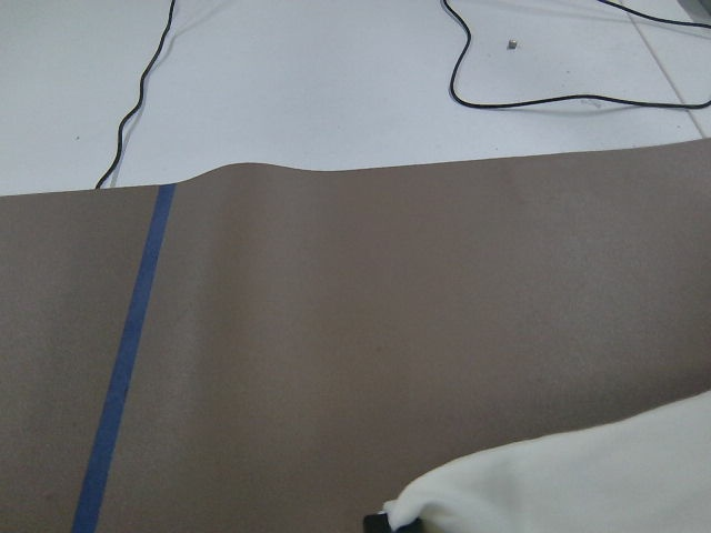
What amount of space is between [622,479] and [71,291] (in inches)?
10.70

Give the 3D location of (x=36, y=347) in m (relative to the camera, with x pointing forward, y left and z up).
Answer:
(0.255, 0.158, -0.038)

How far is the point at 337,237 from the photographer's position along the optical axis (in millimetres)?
279

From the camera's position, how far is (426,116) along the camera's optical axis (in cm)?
49.7

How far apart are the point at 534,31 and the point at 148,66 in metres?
0.43

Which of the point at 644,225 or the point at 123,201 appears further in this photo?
the point at 123,201

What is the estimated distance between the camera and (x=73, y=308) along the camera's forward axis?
267 millimetres

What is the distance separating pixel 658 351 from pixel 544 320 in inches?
1.92

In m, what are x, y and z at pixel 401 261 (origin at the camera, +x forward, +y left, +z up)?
(0.267, -0.023, 0.004)

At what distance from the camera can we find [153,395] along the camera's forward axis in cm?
23.5

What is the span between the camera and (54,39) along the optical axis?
2.061 feet

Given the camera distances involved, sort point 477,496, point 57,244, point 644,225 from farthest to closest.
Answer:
point 57,244
point 644,225
point 477,496

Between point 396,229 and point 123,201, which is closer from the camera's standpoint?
point 396,229

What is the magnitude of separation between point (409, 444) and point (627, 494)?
0.273 ft

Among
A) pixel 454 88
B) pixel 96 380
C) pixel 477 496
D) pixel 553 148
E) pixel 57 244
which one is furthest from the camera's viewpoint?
pixel 454 88

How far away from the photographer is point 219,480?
8.33 inches

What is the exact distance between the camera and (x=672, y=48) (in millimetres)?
525

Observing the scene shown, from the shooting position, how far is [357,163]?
0.47 meters

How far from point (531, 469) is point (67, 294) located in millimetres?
240

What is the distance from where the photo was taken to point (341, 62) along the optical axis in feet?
1.82

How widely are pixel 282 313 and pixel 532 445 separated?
127mm

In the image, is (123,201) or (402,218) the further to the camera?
(123,201)

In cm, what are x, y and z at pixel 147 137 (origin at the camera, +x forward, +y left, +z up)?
(51.0, 20.6, 13.1)
